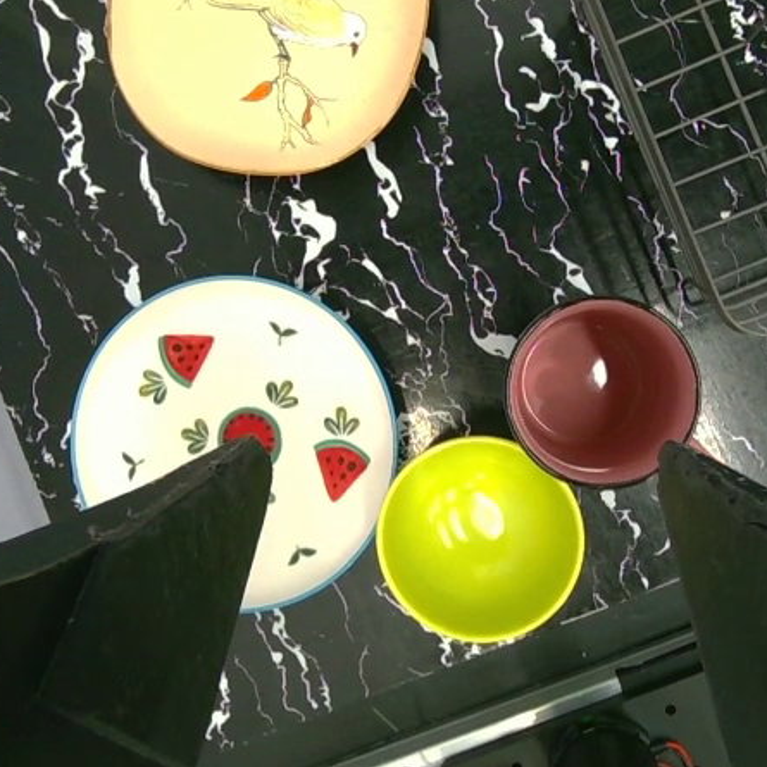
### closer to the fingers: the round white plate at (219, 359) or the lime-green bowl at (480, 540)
the lime-green bowl

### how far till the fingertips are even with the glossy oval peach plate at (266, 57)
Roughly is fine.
~33 cm

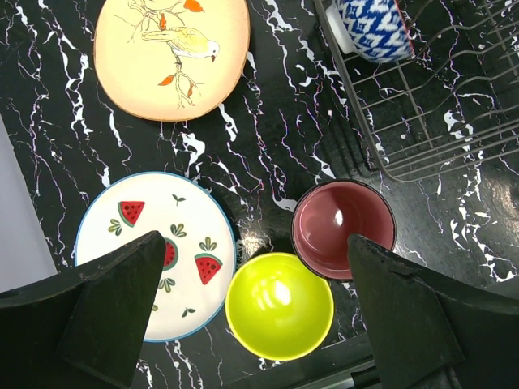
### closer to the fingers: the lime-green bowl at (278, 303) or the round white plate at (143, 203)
the lime-green bowl

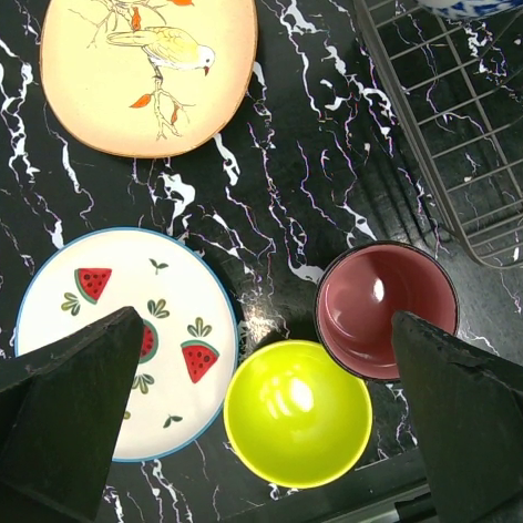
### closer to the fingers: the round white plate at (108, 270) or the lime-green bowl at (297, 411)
the lime-green bowl

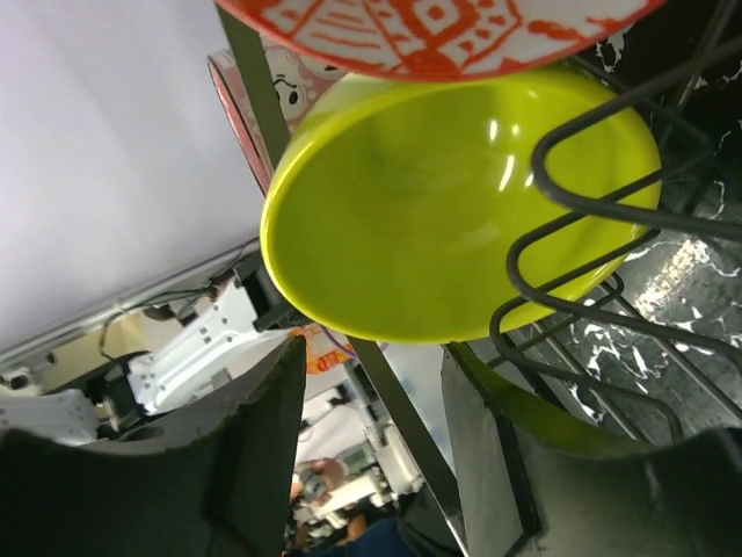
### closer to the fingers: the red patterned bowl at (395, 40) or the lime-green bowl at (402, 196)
the lime-green bowl

